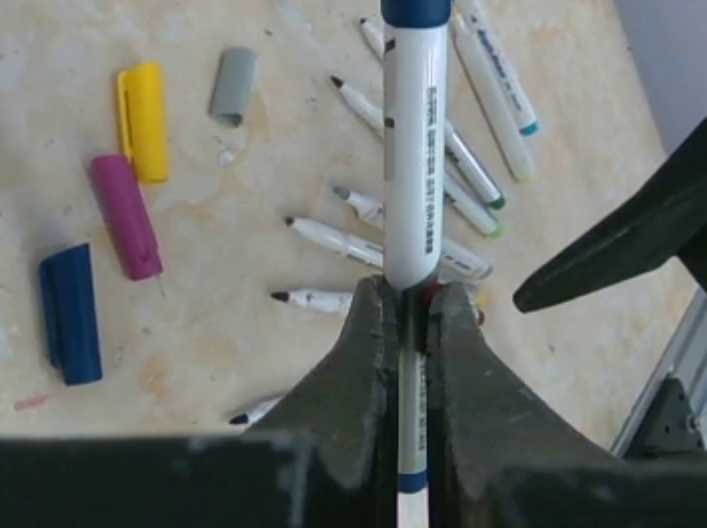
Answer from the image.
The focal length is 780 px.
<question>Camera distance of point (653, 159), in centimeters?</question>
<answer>approximately 63 centimeters</answer>
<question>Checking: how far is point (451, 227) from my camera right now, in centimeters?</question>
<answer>approximately 40 centimeters</answer>
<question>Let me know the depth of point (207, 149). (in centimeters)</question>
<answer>approximately 30 centimeters</answer>
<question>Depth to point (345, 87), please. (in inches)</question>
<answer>approximately 14 inches</answer>
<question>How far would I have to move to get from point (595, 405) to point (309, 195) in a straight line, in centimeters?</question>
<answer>approximately 26 centimeters</answer>
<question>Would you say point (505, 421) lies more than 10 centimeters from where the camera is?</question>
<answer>nope</answer>
